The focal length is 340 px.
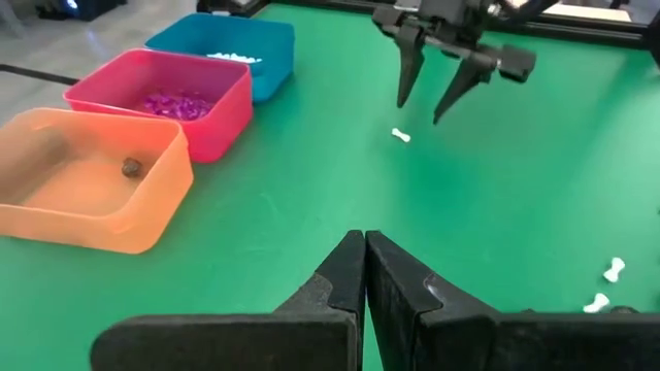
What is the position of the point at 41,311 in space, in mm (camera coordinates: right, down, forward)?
(-261, 112, 295)

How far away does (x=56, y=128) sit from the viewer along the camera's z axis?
38.3 centimetres

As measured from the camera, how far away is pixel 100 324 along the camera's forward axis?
0.291 metres

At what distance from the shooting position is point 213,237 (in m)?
0.356

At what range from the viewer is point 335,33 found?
0.740 meters

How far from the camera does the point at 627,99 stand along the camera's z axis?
549 millimetres

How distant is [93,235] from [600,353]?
1.243ft

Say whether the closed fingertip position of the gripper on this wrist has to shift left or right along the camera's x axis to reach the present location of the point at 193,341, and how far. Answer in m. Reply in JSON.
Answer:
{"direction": "left", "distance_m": 0.025}

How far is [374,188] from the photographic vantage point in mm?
407

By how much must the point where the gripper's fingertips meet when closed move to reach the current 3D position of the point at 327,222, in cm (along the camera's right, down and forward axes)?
(-1.7, 2.1, 25.8)

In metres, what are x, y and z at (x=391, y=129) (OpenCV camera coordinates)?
(0.085, -0.084, 0.495)

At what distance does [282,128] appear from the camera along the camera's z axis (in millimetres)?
490

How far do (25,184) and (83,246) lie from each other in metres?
0.122

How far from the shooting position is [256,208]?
0.382 meters

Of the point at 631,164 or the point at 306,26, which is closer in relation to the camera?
the point at 631,164

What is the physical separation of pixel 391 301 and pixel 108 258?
360 millimetres

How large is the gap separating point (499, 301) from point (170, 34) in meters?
0.596

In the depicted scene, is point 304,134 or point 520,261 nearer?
point 520,261

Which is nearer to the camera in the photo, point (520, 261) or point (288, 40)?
point (520, 261)

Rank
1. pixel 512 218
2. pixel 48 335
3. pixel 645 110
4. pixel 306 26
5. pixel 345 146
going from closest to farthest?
pixel 48 335 → pixel 512 218 → pixel 345 146 → pixel 645 110 → pixel 306 26

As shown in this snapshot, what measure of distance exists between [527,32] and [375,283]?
83.7 cm

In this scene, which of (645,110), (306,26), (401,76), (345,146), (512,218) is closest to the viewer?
(512,218)

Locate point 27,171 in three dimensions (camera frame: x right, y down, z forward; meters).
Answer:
(-0.358, -0.017, 0.386)

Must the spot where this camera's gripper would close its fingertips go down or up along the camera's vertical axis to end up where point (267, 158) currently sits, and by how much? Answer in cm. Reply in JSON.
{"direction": "up", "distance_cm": 5.6}

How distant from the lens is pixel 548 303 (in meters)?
0.305

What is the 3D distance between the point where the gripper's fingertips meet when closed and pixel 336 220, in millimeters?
262

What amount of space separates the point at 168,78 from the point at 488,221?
474mm
